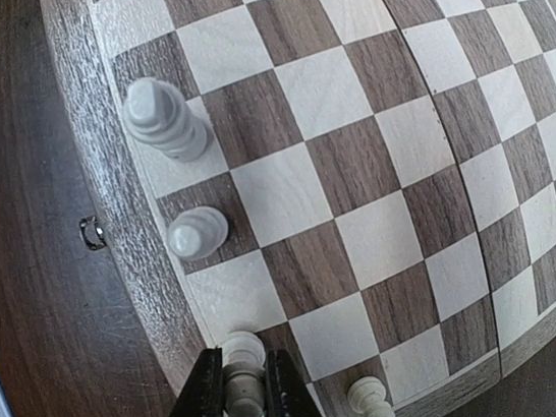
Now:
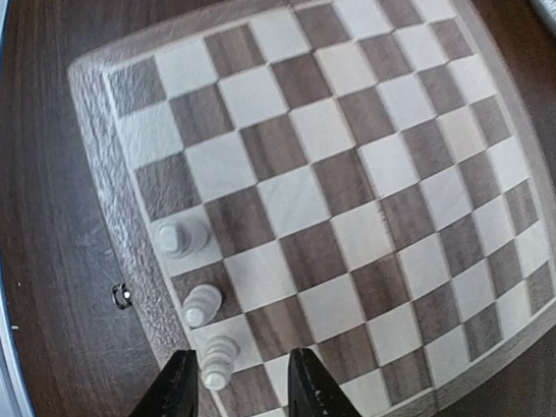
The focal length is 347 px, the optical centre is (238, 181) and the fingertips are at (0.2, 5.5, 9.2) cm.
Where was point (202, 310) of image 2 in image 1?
[196, 229]
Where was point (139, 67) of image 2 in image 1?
out of view
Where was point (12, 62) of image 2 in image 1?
out of view
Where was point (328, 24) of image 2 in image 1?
out of view
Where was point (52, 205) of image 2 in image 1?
[14, 126]
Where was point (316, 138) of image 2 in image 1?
[347, 17]
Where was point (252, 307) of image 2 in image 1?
[271, 240]
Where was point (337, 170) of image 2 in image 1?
[377, 54]
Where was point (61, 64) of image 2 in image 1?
out of view
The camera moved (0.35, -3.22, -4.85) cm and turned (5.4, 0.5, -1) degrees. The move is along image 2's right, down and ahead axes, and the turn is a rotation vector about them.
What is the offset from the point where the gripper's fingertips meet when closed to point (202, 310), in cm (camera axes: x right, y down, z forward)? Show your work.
In image 1: (196, 229)
Lens distortion: too large to triangulate
Estimated depth ≈ 13.2 cm
Right of the camera ≈ -1.5 cm
Down from the camera ≈ 5.2 cm
Offset = (right, down, depth) − fingertips = (-1.5, 5.2, 13.2) − (0.2, 5.5, 9.2) = (-1.7, -0.3, 4.0) cm
Between the fingers? no
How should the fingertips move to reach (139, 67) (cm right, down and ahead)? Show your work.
In image 1: out of view, so can't triangulate
Estimated depth ≈ 18.8 cm
Right of the camera ≈ -5.8 cm
Down from the camera ≈ -6.6 cm
Offset = (right, down, depth) − fingertips = (-5.8, -6.6, 18.8) − (0.2, 5.5, 9.2) = (-6.0, -12.1, 9.6) cm
Between the fingers? no
